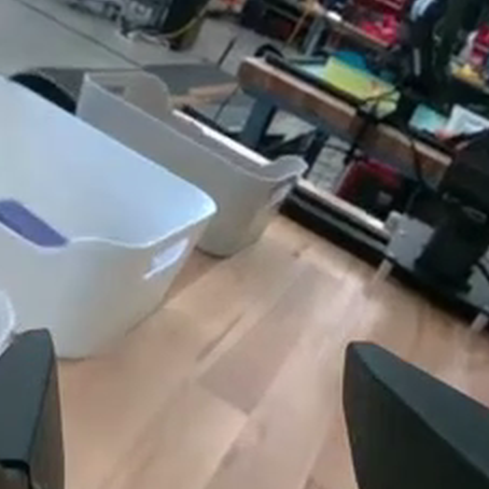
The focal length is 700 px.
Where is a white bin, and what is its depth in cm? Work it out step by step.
Location: (225, 175)
Opposite edges: (77, 106), (271, 215)
Apparent size = √((271 - 77)² + (215 - 106)²) = 223 px
Actual size ≈ 19.0 cm
Depth = focal length · actual size / apparent size = 700 · 19.0 / 223 = 59.6 cm
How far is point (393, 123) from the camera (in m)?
1.822
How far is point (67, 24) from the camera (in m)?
4.590
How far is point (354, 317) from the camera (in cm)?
60.2
